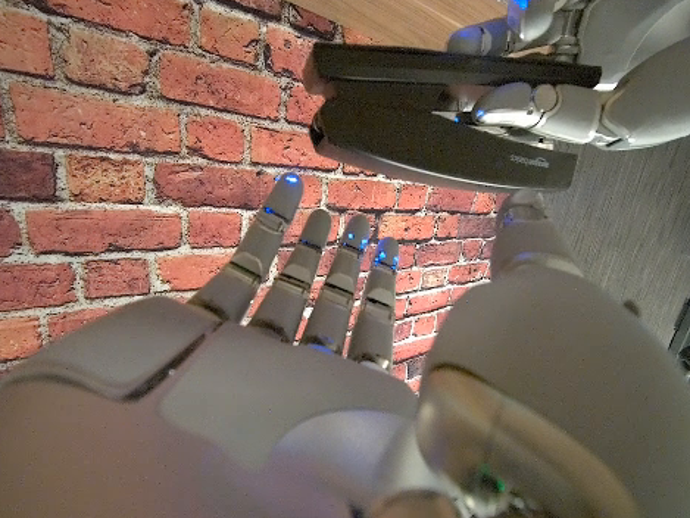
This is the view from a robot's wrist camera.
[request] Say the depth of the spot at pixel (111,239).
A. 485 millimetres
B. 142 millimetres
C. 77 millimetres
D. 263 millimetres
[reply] A. 485 millimetres
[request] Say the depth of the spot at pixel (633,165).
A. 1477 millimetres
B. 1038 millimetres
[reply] A. 1477 millimetres
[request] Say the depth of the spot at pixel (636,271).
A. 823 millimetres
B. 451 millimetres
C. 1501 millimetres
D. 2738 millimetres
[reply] C. 1501 millimetres
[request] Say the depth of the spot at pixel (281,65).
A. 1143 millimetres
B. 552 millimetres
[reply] B. 552 millimetres
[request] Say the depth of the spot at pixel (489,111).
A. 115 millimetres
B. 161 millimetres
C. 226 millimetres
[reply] B. 161 millimetres
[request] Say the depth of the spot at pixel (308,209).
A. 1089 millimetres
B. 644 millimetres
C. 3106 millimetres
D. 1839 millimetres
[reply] B. 644 millimetres
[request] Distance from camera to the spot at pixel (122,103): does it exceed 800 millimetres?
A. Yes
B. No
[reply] B. No
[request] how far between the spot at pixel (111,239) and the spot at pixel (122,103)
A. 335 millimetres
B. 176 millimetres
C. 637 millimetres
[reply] B. 176 millimetres
